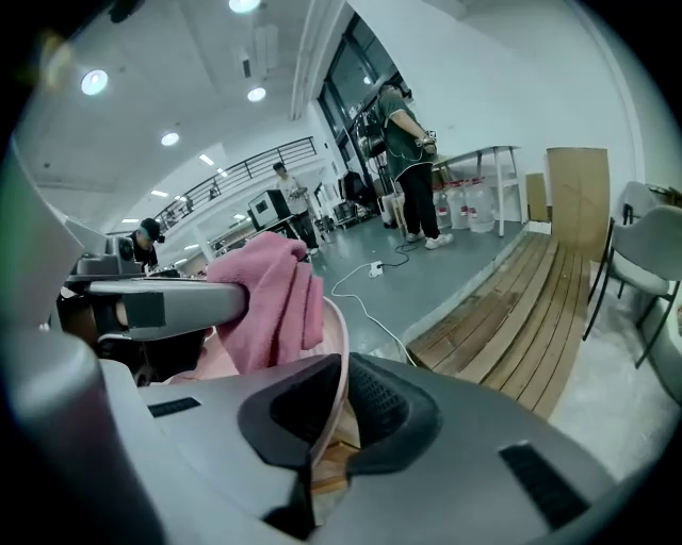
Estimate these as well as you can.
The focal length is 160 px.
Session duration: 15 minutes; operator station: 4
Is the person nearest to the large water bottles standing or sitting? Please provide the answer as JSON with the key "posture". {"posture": "standing"}
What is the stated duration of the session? The stated duration of the session is 15 minutes.
What depth would a depth sensor at the camera report for the spot at pixel (233, 178)? A rough figure will do. Reply in plain English. Approximately 428 cm.
How far is the spot at pixel (238, 275) from where the picture was taken? A rough figure will do. Reply in plain English. 11 cm from the camera.
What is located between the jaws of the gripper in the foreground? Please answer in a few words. The rim of a pink object
Where along the depth axis is the spot at pixel (233, 168), counting from the camera? A rough figure will do. Reply in plain English. I'd estimate 416 cm.
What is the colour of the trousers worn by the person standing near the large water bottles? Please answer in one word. Black
is the spot at pixel (378, 181) nearer to camera compared to the cloth @ (272, 299)
(yes/no) No.
